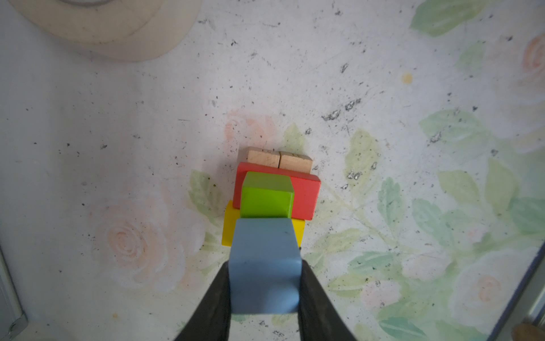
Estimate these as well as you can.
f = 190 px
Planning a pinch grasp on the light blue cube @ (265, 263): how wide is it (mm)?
31 millimetres
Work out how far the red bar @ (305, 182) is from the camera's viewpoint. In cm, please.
13.6 centimetres
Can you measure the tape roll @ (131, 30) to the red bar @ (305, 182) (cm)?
13.7 centimetres
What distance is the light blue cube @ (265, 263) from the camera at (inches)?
3.1 inches
